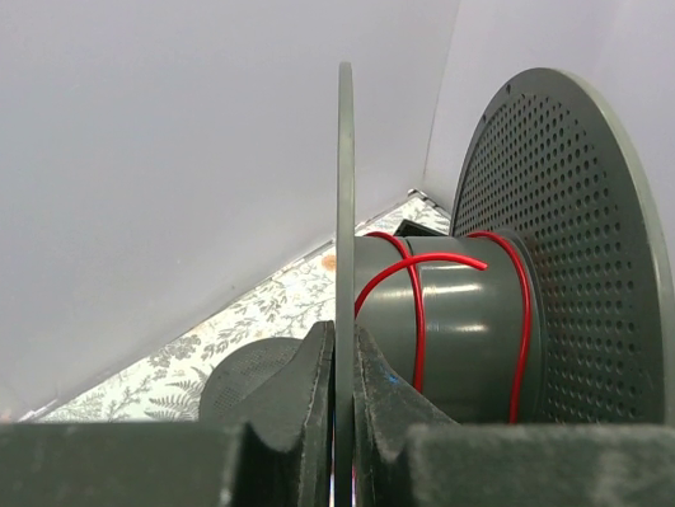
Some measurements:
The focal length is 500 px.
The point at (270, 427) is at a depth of 7.3 cm.
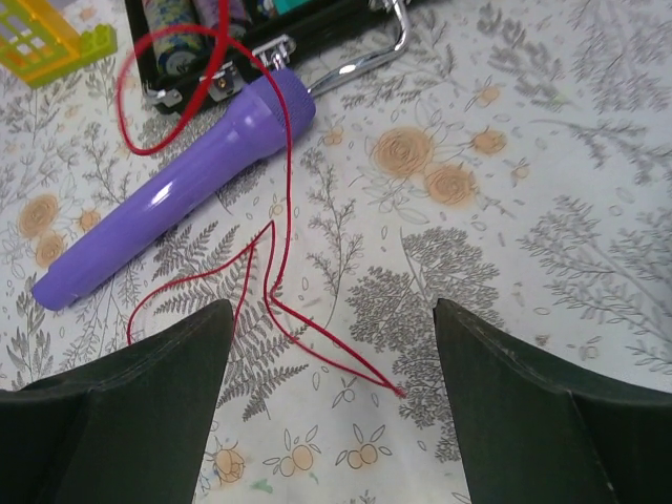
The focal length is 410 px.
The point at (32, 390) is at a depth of 7.0 cm.
